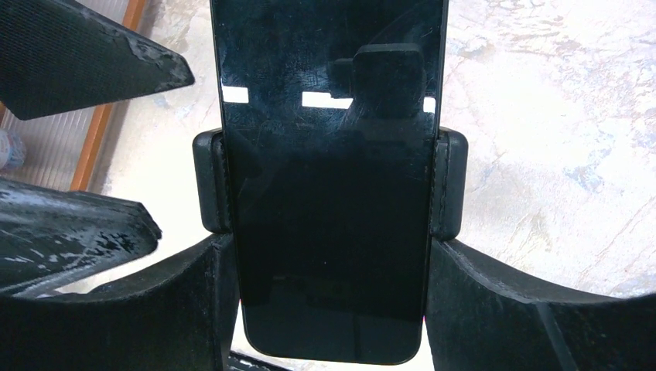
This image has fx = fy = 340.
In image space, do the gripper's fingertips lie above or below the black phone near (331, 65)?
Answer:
below
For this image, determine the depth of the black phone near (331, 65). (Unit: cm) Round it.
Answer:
10 cm
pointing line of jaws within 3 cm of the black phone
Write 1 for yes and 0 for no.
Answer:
0
